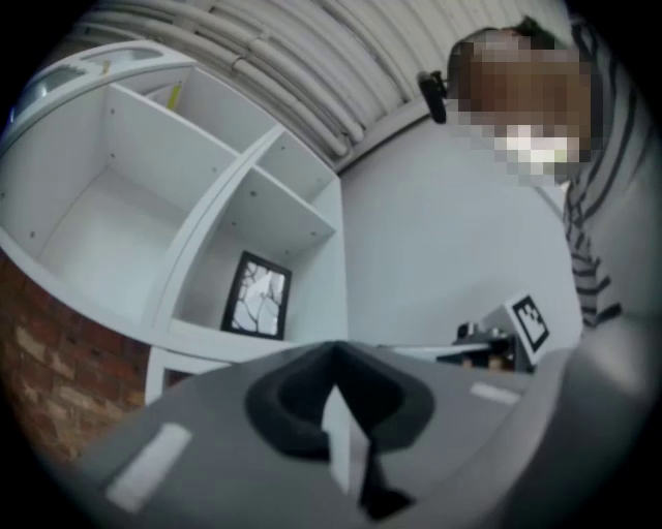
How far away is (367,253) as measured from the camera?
799mm

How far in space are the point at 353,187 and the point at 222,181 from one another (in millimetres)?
1095

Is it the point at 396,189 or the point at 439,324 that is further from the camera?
the point at 396,189

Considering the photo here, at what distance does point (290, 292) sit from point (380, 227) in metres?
0.597

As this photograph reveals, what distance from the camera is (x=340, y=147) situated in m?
0.960

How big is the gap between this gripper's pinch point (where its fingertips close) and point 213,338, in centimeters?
13.7

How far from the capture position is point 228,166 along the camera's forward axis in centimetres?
24.5

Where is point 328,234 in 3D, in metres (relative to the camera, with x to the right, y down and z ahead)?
(-0.011, -0.085, 0.426)

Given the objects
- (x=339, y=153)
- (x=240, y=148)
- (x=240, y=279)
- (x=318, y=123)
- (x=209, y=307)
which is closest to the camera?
(x=240, y=279)

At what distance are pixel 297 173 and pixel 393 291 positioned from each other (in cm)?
61.9

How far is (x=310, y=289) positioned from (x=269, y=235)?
0.197 m

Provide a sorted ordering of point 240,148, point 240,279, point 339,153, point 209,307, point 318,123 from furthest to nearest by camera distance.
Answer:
point 339,153 > point 318,123 > point 240,148 > point 209,307 > point 240,279

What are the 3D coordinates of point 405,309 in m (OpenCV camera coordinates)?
(0.286, 0.176, 0.564)

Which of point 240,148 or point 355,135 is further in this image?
point 355,135

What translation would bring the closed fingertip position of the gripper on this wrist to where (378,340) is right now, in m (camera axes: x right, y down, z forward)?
(0.176, 0.255, 0.473)

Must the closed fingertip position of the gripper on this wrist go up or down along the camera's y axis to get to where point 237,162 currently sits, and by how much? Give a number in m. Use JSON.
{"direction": "up", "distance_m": 0.241}

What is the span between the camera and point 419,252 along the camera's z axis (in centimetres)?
61.8

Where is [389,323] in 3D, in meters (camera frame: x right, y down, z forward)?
(0.228, 0.239, 0.583)

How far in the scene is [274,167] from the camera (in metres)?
0.518

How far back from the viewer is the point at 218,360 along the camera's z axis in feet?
0.418

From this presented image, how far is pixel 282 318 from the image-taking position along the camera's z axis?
0.914ft

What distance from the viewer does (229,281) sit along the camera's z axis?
0.373 metres

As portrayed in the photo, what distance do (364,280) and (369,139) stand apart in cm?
112.7

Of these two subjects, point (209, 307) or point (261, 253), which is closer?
point (209, 307)

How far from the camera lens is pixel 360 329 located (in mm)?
655

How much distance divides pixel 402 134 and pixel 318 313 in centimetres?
150.7

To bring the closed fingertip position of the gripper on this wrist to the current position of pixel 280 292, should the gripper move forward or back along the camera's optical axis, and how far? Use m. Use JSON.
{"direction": "forward", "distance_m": 0.188}
